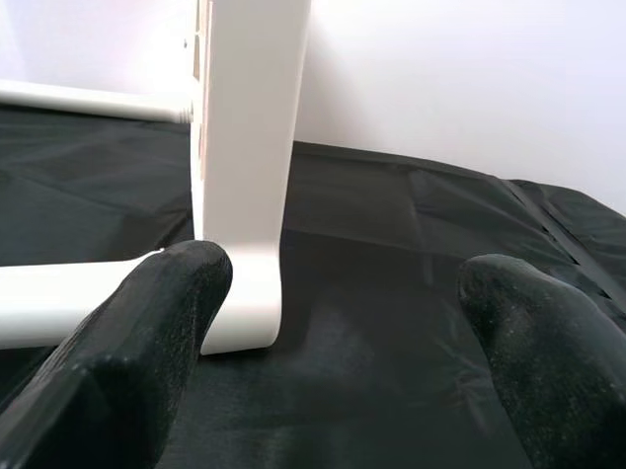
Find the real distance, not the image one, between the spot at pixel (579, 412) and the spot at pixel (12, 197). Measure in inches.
roughly 16.3 inches
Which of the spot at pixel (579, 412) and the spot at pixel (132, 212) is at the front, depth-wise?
the spot at pixel (579, 412)
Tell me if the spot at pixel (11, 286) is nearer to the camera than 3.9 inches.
no
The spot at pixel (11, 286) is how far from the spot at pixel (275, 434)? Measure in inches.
roughly 5.4 inches
